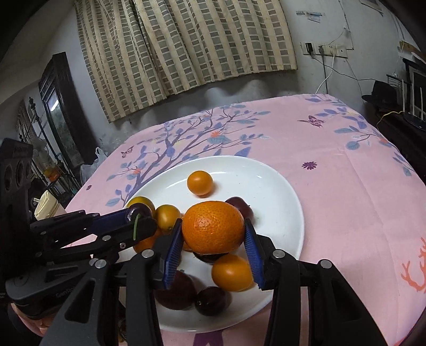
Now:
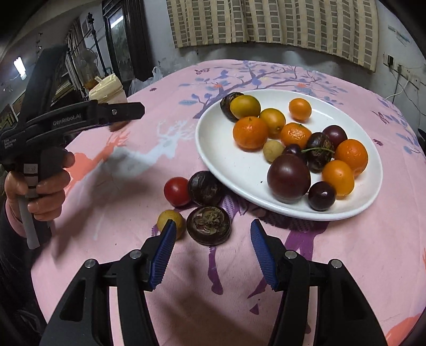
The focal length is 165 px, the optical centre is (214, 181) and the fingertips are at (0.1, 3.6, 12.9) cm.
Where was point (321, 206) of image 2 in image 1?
[210, 313]
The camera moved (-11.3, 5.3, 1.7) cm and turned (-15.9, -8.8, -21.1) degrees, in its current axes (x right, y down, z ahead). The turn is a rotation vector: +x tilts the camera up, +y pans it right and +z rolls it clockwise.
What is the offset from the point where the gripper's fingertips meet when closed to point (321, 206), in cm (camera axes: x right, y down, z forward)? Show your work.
Same point in image 1: (210, 313)
Lens distortion: too large to triangulate
Depth by eye ≈ 11.9 cm
Right of the camera ≈ 9.3 cm
Down from the camera ≈ 2.2 cm
From the fingertips = (right, down, depth) − fingertips = (9.3, 2.2, 11.9) − (0.1, 3.6, 12.9) = (9.2, -1.4, -1.0) cm
Between the fingers? no
